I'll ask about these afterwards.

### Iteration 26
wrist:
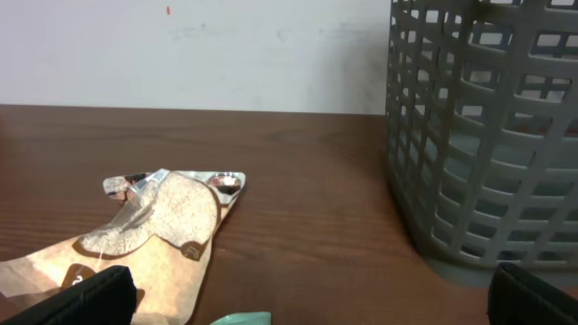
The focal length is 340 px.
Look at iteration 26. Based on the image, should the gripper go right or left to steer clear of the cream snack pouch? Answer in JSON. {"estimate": "right"}
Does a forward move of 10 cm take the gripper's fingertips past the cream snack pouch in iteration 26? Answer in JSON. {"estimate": false}

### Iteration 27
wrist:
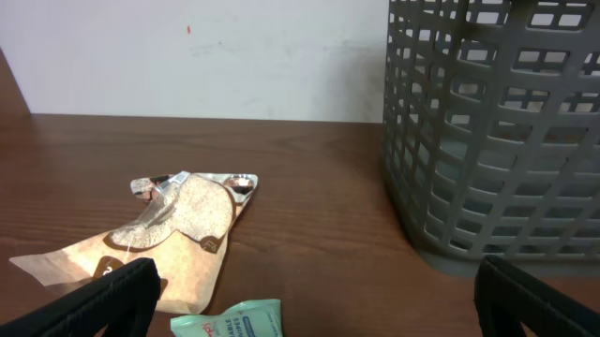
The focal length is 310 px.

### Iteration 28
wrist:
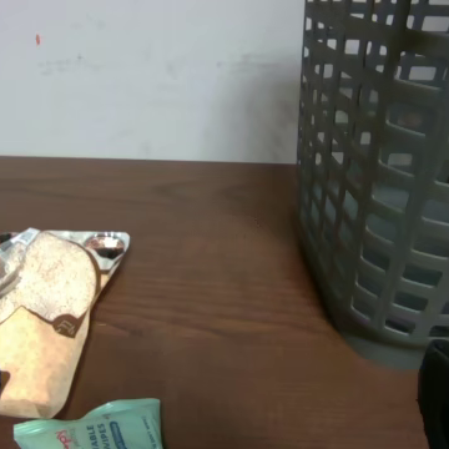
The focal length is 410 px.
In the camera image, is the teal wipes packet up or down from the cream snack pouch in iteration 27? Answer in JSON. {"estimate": "down"}
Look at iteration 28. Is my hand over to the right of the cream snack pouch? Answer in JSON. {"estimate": true}
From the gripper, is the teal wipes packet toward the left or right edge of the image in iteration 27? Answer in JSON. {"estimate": "left"}
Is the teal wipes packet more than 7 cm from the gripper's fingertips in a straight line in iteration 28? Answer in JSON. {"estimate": true}
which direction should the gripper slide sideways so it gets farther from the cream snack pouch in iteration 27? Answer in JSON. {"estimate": "right"}
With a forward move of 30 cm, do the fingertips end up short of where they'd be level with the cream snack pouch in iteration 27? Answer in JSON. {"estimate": false}
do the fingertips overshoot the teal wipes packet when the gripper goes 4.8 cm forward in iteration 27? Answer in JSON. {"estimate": false}
